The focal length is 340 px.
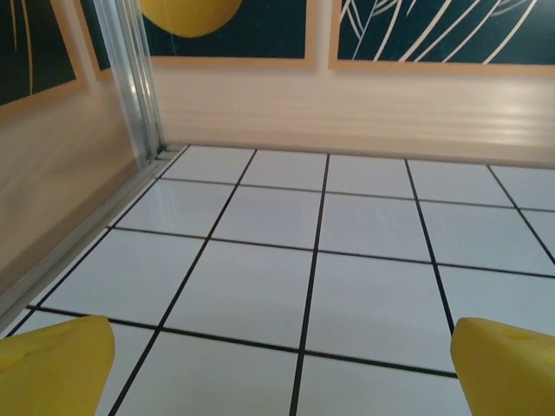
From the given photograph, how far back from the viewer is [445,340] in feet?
0.744

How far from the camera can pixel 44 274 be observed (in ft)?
0.935

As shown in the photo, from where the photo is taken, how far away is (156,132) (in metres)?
0.528

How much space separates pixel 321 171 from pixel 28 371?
38.5 cm

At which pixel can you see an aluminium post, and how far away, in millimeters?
(130, 78), 470 millimeters

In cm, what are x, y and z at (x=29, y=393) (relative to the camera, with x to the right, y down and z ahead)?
(-4.7, 3.5, 6.5)

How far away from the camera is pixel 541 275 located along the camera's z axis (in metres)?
0.274

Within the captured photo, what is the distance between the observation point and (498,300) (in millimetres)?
254

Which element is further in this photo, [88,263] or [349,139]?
[349,139]

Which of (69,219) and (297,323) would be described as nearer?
(297,323)

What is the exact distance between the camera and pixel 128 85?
1.547ft

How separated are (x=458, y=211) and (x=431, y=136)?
5.93 inches

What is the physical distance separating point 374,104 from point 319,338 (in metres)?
0.335

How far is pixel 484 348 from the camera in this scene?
0.081 metres

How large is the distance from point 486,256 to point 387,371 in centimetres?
15.3

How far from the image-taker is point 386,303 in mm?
253

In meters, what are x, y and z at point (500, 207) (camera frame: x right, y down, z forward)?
(0.234, -0.003, 0.354)

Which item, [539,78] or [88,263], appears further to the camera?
[539,78]
